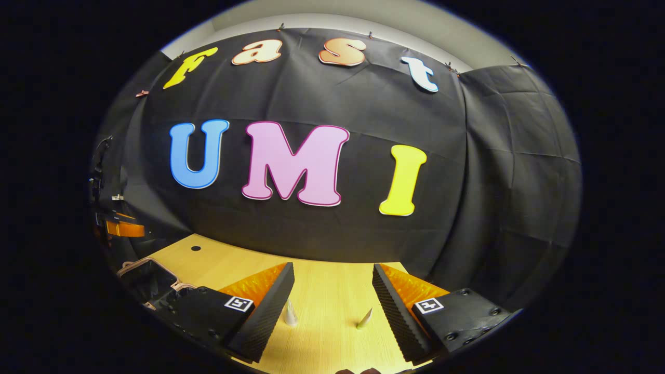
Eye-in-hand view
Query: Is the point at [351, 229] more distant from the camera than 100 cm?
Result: No.
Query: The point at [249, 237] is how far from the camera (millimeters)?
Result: The depth is 620 mm.
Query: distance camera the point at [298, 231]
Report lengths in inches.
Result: I'd estimate 24.1 in.
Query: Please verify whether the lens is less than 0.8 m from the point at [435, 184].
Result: Yes.
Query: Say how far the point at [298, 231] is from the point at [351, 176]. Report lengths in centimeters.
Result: My estimate is 30.9 cm.
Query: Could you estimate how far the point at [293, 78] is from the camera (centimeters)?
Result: About 48.8 cm from the camera.
